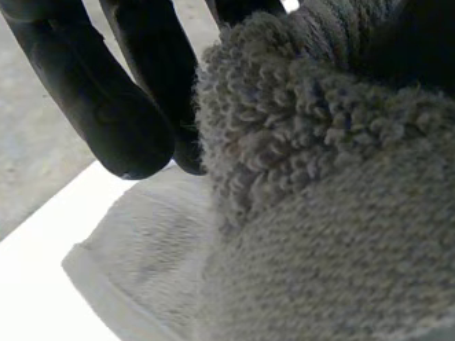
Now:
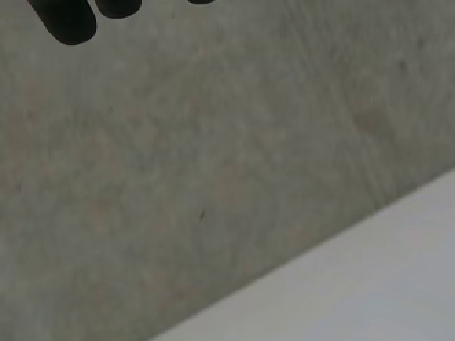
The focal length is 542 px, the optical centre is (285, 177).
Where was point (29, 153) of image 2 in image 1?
out of view
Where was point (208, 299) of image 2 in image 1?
out of view
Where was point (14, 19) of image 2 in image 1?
out of view
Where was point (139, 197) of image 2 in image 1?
out of view
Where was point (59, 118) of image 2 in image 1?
out of view
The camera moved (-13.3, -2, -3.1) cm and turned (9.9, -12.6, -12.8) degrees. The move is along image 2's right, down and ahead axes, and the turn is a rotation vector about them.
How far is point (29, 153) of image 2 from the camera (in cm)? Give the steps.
In image 1: out of view, so can't triangulate
Depth: about 57.3 cm
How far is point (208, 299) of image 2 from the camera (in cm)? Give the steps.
In image 1: out of view, so can't triangulate
Depth: about 63.2 cm
